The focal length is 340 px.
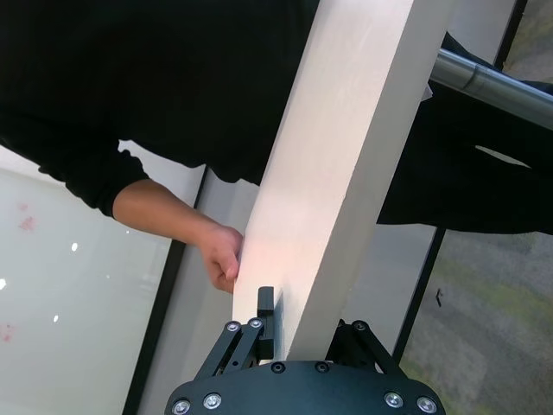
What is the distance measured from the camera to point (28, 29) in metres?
0.445

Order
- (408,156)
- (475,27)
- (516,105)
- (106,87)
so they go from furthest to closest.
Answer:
1. (475,27)
2. (408,156)
3. (106,87)
4. (516,105)

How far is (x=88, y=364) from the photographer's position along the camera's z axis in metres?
1.284

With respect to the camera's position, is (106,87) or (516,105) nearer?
(516,105)

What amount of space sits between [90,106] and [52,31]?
0.346ft

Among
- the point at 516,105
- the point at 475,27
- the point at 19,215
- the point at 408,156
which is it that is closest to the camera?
the point at 516,105

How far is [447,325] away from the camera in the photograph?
1.219 m

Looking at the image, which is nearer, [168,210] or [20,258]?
[168,210]

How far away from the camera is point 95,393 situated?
129.9 cm

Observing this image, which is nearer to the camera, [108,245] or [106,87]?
[106,87]

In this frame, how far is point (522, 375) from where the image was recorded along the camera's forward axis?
90.3 cm

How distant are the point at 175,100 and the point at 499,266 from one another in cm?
108.9

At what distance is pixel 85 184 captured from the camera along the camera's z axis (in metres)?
0.583

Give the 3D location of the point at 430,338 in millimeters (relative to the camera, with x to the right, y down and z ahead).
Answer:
(604, 486, 1285)

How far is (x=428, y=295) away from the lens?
4.509 ft

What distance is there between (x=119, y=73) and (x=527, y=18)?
1.512m

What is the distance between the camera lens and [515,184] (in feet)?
2.212

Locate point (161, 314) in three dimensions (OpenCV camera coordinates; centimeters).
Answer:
(-42.6, 39.5, 129.3)

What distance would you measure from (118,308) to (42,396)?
1.458 ft

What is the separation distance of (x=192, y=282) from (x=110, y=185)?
779mm

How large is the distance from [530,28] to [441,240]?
845mm

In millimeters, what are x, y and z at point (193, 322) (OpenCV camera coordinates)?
(-310, 433, 1319)

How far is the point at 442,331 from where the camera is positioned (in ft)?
4.050
